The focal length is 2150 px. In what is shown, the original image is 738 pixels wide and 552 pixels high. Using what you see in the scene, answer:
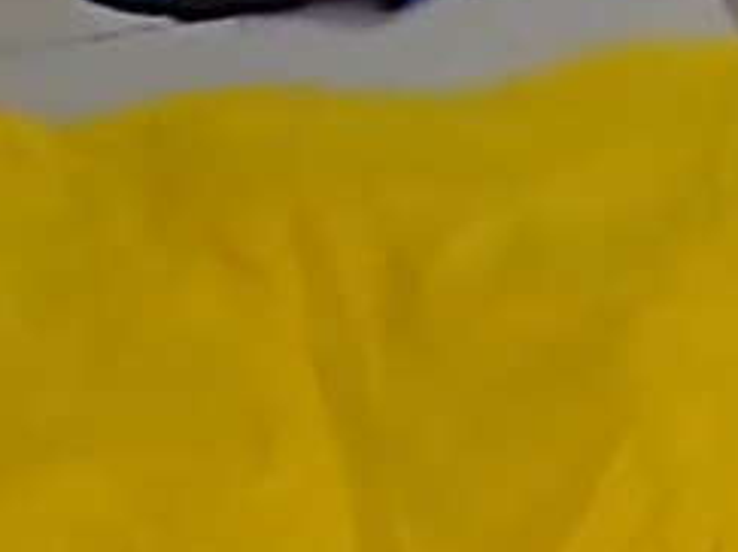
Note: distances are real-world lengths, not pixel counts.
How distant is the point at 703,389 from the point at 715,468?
0.135 ft

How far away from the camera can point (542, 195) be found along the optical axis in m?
0.857

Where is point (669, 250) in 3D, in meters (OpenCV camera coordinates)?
(0.114, -0.010, 0.815)

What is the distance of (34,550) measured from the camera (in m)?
0.749

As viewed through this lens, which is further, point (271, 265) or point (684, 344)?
point (271, 265)

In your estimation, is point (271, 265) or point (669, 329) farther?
point (271, 265)

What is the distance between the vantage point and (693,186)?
2.778 feet

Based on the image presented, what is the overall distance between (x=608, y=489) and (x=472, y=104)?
0.892 ft

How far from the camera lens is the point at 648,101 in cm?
90.1

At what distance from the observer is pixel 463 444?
2.456 feet

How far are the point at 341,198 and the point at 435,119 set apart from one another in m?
0.066

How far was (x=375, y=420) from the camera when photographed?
771mm

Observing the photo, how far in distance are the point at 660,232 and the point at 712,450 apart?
0.413 ft

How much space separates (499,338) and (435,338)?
2.6 centimetres

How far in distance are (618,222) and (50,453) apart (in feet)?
0.767

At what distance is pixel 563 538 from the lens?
0.703 meters

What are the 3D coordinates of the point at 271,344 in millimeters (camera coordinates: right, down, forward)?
(-37, 26, 822)

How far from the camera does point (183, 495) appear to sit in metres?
0.753

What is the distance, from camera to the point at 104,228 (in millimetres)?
906

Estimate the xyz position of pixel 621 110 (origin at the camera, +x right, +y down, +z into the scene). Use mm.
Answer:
(106, -69, 899)
